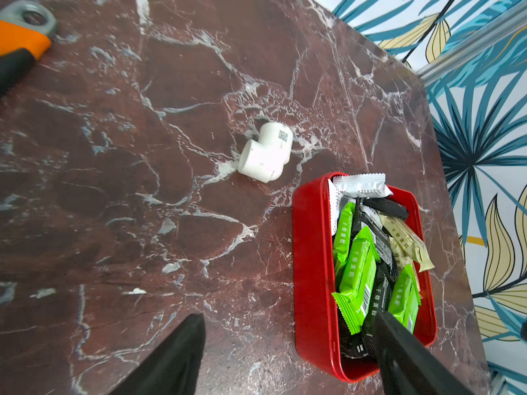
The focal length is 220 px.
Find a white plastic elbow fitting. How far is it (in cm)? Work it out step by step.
Pixel: (263, 159)
Edge pixels: (256, 179), (279, 122)
Size in pixels = sqrt((279 - 256)^2 + (179 - 122)^2) = 61 px
Real size ≈ 6.2 cm
Depth = focal length * real size / size in pixels = 220 * 6.2 / 61 = 22.4 cm
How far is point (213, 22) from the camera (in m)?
0.258
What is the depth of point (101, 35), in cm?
18.9
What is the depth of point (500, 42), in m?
0.525
